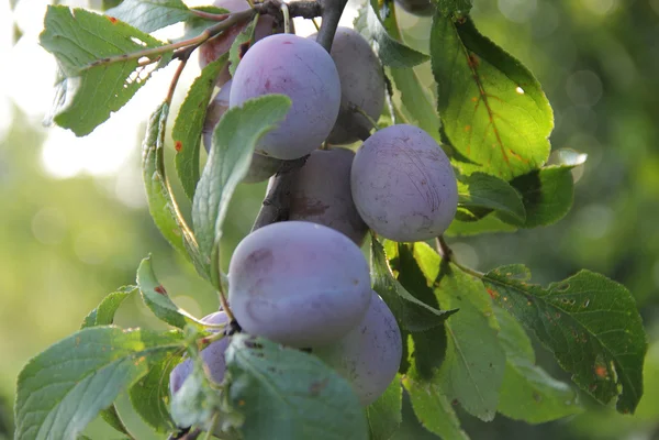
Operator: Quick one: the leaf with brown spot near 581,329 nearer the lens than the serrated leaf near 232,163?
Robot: no
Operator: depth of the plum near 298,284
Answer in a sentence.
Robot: The depth is 28.1 cm.
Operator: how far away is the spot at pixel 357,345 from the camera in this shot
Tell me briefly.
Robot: Roughly 31.0 cm from the viewpoint.
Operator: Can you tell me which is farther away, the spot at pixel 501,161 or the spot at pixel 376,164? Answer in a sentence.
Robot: The spot at pixel 501,161 sits farther back.
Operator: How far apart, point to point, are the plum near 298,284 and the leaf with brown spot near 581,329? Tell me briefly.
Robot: approx 13.6 cm
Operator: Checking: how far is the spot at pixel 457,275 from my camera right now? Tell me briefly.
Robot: Roughly 39.9 cm.
